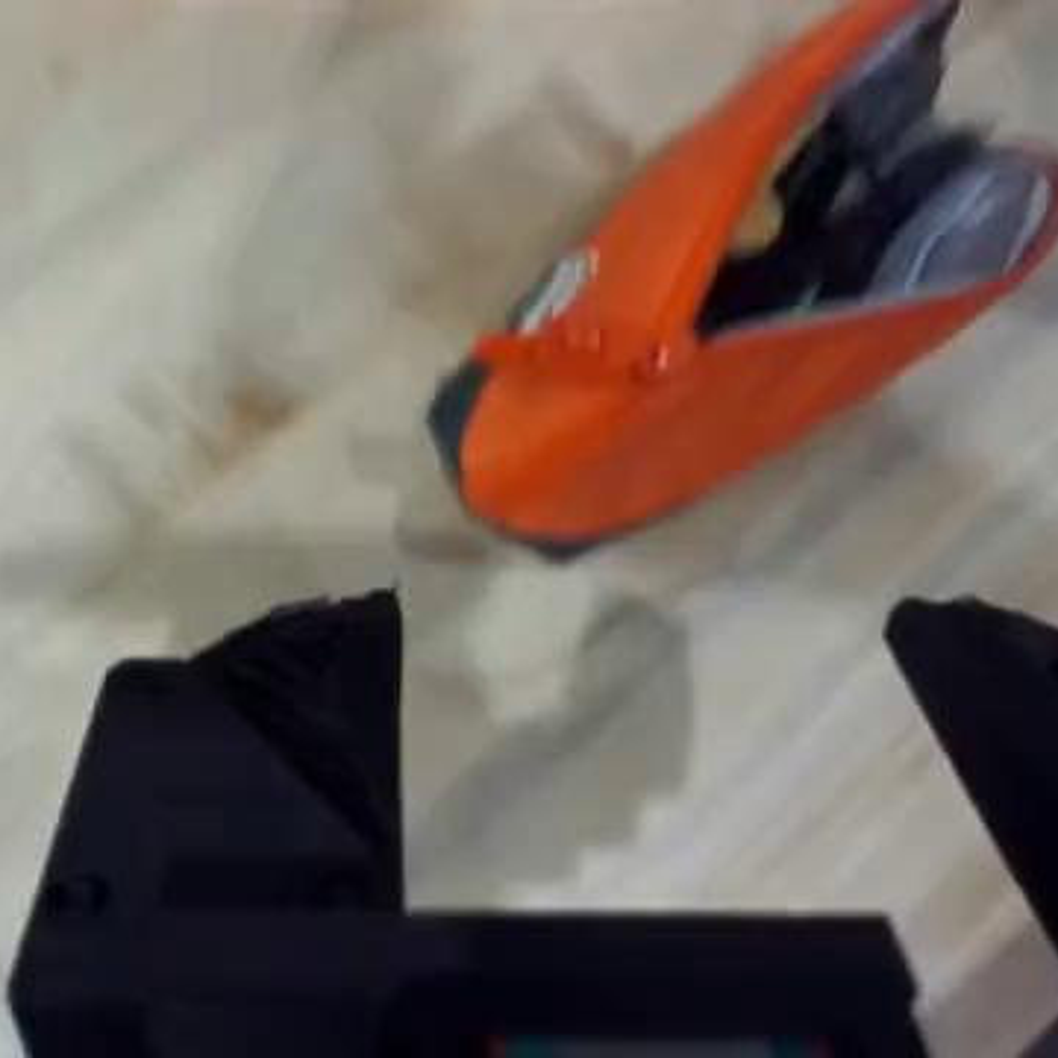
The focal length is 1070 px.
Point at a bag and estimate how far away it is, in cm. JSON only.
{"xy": [706, 351], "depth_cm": 30.8}
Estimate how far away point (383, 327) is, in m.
0.395
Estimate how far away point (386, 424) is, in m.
0.393
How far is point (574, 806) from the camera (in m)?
0.392
